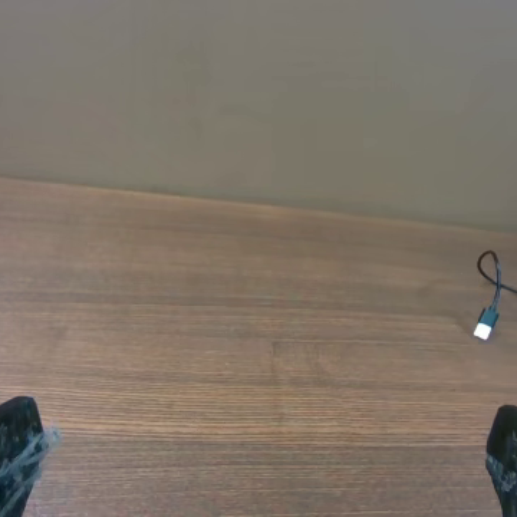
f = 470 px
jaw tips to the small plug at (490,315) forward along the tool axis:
12.3 inches.
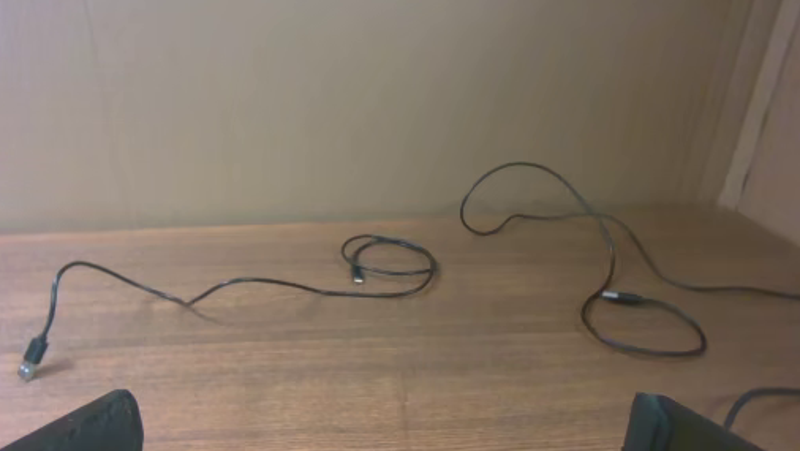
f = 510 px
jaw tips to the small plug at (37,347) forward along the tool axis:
9.3 inches.
